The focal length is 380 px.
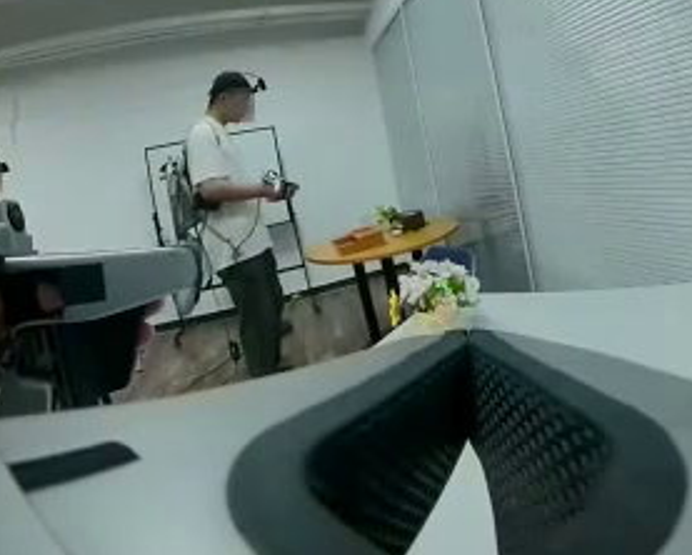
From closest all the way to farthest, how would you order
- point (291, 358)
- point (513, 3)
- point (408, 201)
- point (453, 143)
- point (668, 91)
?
point (668, 91) → point (513, 3) → point (453, 143) → point (291, 358) → point (408, 201)

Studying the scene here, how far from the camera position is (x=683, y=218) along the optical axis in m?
0.84

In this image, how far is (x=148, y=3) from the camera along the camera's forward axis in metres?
3.34

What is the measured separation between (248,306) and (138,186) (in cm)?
276.5

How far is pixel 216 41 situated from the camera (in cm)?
367.9

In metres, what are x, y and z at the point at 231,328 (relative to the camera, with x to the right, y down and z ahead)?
(-1.124, 0.518, 3.981)

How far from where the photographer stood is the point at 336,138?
400.8 cm

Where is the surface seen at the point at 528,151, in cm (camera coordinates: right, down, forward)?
(82.3, -55.4, 152.4)

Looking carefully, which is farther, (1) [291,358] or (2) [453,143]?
(1) [291,358]

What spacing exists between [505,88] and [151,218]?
12.420ft

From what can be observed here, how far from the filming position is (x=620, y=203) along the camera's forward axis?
108.0cm

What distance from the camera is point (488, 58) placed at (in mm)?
1559

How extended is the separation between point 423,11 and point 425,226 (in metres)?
1.54

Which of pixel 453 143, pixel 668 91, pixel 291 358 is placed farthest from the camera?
pixel 291 358

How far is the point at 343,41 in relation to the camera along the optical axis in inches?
148.31

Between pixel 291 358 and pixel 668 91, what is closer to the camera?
pixel 668 91

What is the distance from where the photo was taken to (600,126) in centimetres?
103.0

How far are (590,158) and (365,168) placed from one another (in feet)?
10.31

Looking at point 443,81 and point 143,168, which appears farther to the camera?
point 143,168

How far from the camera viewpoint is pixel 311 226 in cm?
419.7

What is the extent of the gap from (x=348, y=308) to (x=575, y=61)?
3108 mm

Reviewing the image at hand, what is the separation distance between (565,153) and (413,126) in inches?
76.27

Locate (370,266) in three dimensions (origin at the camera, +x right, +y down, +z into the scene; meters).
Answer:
(0.265, -0.116, 4.255)
